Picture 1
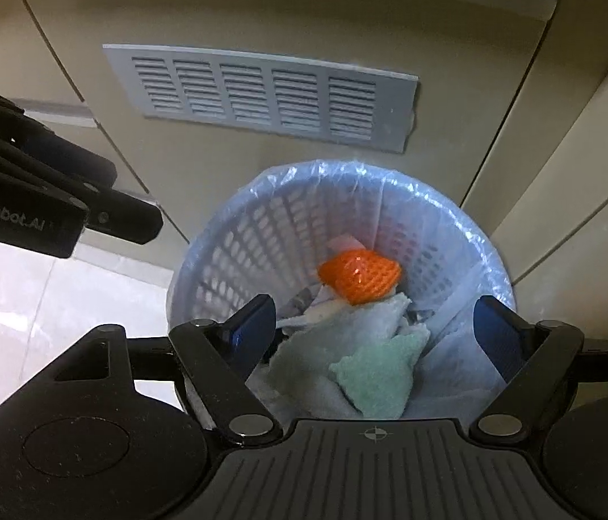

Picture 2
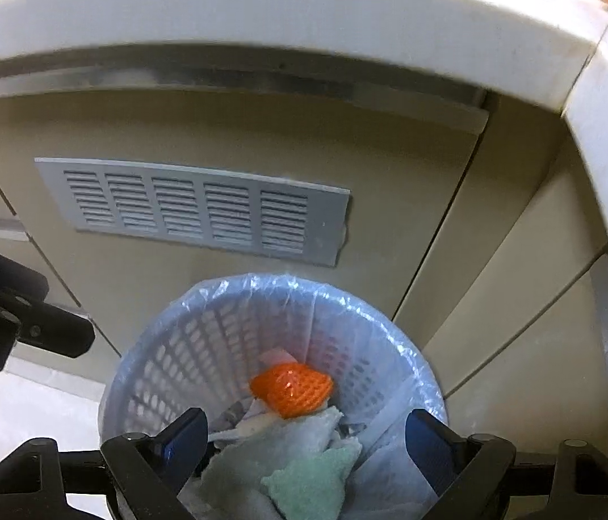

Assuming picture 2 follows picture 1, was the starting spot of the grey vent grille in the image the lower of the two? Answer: no
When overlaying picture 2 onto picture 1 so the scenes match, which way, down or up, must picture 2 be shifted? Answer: up
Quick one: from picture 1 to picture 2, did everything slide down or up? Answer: down
